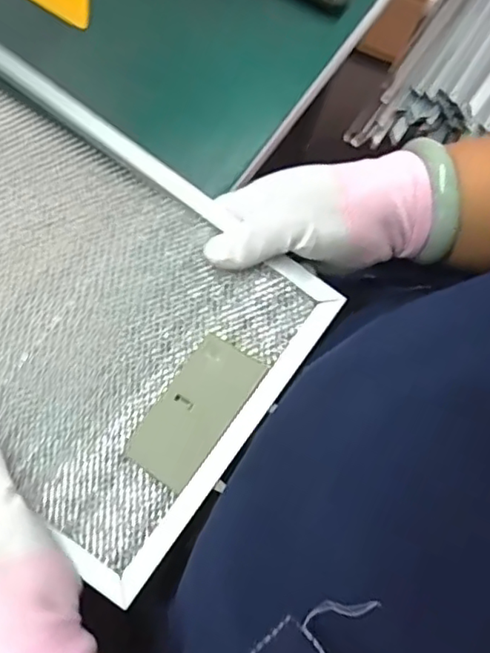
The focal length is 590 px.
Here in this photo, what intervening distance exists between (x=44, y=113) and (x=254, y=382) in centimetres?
23.4

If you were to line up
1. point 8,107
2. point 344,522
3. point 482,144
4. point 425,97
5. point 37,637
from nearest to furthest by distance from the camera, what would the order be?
point 344,522 < point 37,637 < point 482,144 < point 8,107 < point 425,97

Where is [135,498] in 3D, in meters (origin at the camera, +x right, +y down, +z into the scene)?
(-0.061, 0.094, 0.318)

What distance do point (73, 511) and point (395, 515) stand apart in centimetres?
18.9

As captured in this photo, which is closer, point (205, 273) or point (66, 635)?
point (66, 635)

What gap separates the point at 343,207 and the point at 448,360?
0.13 metres

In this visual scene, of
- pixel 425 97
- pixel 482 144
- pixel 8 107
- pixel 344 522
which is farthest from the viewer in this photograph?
pixel 425 97

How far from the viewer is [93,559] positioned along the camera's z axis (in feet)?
1.00

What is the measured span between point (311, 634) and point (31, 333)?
24.3cm

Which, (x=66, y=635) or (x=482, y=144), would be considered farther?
(x=482, y=144)

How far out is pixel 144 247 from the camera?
0.37 m

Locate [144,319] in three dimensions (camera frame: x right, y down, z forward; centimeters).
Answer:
(-6.2, -0.4, 35.6)

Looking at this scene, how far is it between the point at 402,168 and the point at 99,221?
0.18 m

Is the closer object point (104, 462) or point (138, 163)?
point (104, 462)

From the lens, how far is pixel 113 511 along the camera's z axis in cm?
31.5

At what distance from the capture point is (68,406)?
335 millimetres

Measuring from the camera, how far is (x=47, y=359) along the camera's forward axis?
0.34 metres

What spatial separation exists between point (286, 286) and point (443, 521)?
0.19 meters

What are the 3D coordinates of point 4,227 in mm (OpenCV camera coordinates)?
(-158, -65, 375)

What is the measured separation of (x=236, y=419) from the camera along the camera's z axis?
333 mm

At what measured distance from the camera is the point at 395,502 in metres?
0.20

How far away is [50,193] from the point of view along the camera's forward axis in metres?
0.38

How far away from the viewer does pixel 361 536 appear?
198mm
